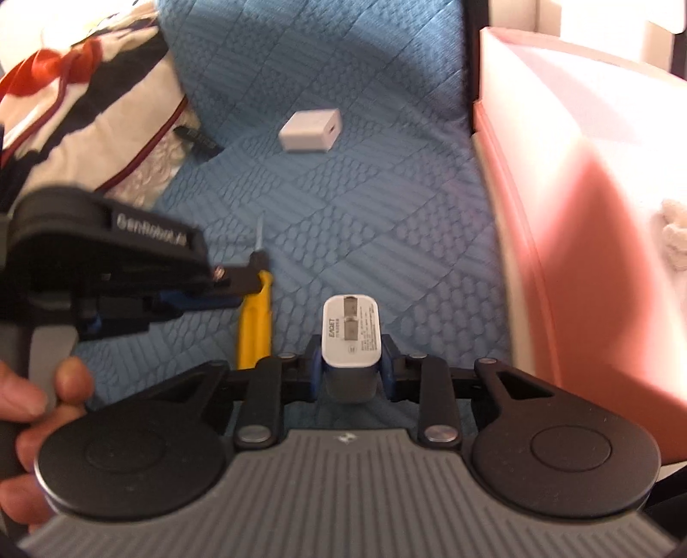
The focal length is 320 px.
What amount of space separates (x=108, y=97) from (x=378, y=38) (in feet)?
1.027

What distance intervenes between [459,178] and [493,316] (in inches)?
5.31

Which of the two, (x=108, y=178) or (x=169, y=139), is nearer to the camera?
(x=108, y=178)

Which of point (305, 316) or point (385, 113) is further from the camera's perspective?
point (385, 113)

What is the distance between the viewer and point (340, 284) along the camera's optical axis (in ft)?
0.740

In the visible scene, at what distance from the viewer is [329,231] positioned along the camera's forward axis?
0.842 feet

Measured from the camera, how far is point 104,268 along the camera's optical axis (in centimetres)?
9.1

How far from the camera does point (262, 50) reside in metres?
0.306

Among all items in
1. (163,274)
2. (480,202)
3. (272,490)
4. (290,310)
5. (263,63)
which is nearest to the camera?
(272,490)

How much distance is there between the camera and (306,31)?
0.285m

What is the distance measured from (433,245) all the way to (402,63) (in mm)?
219

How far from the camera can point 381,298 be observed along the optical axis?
0.213m

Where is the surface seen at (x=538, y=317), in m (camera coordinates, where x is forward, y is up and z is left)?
(0.161, -0.032, -0.111)

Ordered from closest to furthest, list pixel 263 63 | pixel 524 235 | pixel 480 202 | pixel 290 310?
pixel 524 235 < pixel 290 310 < pixel 480 202 < pixel 263 63

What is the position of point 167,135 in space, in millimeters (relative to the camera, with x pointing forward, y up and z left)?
(340, 166, 234)

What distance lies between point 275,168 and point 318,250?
13.1 centimetres

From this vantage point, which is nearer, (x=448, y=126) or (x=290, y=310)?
(x=290, y=310)

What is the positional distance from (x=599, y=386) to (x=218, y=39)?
1.512ft

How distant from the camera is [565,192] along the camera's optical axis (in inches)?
5.03

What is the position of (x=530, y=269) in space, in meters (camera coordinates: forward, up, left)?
(0.176, -0.004, -0.114)

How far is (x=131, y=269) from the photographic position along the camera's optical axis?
0.329 feet

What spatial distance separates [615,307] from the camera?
0.283ft

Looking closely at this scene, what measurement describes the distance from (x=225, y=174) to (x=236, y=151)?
0.131ft
